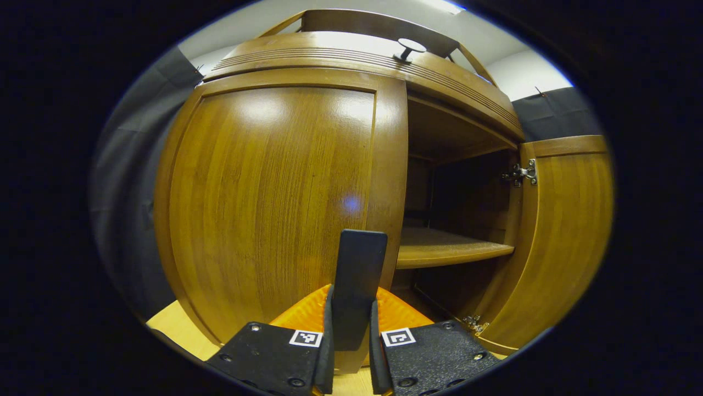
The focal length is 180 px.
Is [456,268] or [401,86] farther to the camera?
[456,268]

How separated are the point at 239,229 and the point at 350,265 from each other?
10.0 centimetres

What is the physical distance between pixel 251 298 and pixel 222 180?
0.131 metres

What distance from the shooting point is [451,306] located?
324 mm

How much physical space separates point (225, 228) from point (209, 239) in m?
0.026

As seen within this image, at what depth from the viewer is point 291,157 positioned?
13.6 centimetres

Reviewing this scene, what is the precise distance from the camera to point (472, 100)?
0.169m

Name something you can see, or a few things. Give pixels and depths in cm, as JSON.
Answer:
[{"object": "dark upright handle", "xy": [358, 285], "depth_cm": 10.9}]

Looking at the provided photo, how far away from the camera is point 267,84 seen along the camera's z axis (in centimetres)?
12.8

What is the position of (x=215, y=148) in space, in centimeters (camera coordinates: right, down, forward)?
(-12.9, -5.7, 12.6)

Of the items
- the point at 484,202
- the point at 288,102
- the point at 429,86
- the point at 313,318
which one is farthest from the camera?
the point at 484,202

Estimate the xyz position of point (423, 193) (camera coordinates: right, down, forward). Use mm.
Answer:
(233, -23, 524)

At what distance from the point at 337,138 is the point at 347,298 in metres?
0.143

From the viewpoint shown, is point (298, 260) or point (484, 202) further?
point (484, 202)

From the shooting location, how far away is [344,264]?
0.112 meters

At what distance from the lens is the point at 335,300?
10.8cm

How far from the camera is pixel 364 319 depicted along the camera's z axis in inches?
4.09

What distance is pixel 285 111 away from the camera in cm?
13.4
